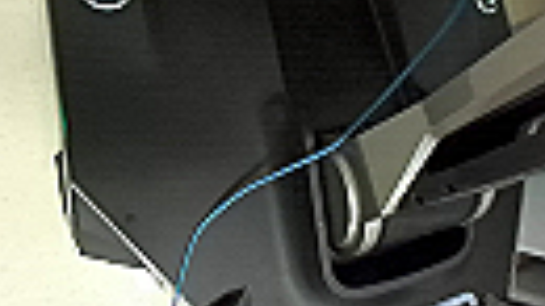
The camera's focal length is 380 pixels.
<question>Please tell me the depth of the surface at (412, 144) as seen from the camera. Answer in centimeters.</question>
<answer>32.4 cm</answer>
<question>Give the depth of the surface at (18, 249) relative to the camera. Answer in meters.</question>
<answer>0.621 m</answer>
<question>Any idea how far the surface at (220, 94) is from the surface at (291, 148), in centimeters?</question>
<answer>9.6 cm</answer>
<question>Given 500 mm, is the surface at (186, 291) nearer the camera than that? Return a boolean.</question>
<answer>True</answer>
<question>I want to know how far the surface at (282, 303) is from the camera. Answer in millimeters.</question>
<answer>391 mm</answer>
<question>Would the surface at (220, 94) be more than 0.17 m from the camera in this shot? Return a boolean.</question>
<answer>True</answer>
